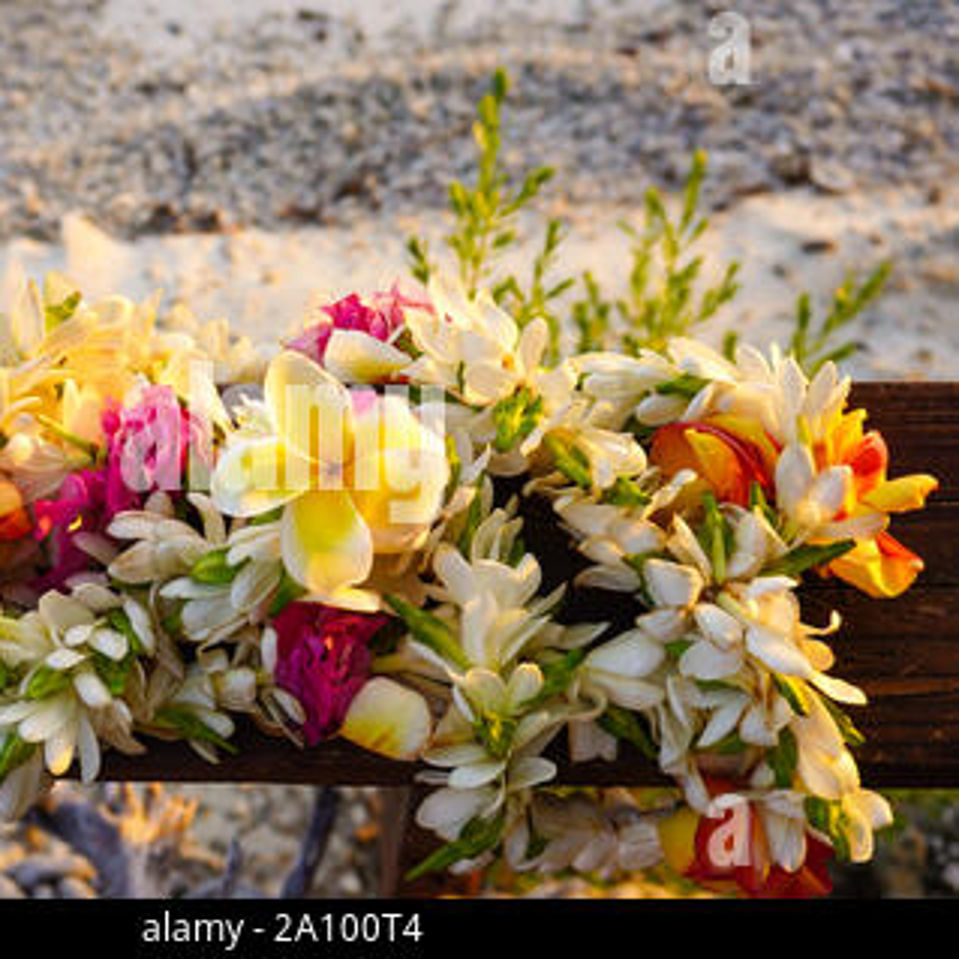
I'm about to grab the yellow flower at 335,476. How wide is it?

~5.9 centimetres.

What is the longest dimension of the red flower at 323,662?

~4.0 centimetres.

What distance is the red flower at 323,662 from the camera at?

~56.1 centimetres.

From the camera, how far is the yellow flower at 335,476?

~53.7 centimetres.

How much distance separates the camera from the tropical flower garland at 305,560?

~53.3 centimetres.

